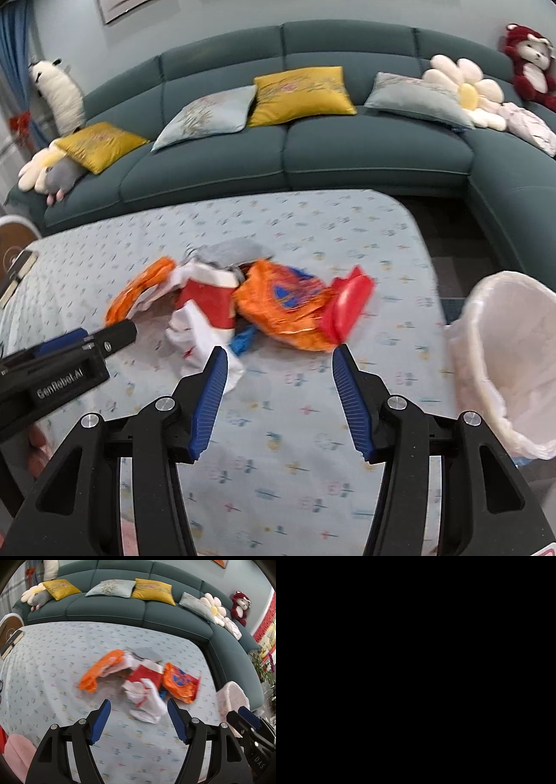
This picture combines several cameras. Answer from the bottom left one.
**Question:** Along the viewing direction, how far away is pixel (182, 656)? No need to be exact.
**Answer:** around 39 centimeters

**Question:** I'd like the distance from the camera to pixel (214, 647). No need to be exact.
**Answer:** around 76 centimeters

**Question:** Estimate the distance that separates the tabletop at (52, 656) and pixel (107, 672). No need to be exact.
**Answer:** around 24 centimeters

